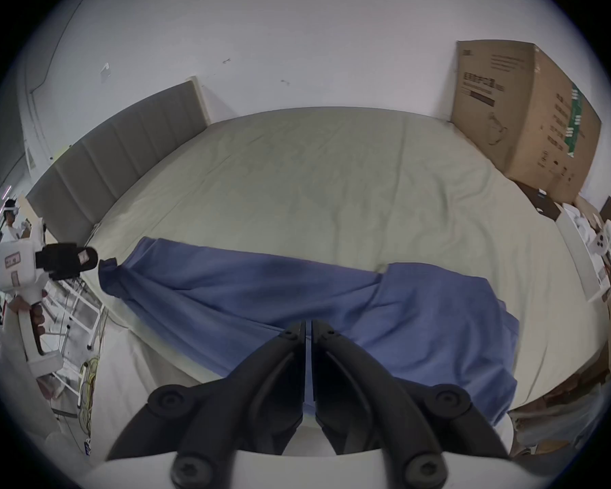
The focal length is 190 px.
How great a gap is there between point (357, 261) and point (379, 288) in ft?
0.18

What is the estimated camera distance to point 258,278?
245 mm

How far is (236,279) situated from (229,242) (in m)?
0.08

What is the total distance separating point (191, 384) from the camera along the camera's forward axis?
0.17m

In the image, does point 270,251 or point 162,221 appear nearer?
point 270,251

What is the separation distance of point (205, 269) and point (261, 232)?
0.11 meters

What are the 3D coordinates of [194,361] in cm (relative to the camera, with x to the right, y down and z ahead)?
(-13.7, 14.5, 18.5)

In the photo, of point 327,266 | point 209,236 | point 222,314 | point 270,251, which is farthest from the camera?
point 209,236

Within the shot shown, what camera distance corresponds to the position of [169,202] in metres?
0.43

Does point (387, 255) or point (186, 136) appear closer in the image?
point (387, 255)

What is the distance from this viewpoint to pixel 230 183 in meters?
0.43

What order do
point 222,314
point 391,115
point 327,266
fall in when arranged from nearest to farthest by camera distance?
point 222,314
point 327,266
point 391,115

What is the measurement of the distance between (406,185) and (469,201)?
0.492 feet

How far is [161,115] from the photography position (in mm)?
671

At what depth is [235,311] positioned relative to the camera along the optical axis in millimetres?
215

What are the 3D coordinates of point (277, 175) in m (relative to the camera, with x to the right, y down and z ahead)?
(-0.064, -0.157, 0.418)

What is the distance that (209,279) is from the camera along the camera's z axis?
251 mm

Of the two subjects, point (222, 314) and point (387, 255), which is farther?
point (387, 255)

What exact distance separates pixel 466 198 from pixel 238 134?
32.22 inches

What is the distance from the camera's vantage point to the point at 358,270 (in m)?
0.24

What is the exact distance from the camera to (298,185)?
0.38m

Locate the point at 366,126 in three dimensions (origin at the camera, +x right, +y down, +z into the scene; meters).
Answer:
(0.221, -0.431, 0.596)

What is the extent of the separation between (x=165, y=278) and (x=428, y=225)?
1.434ft
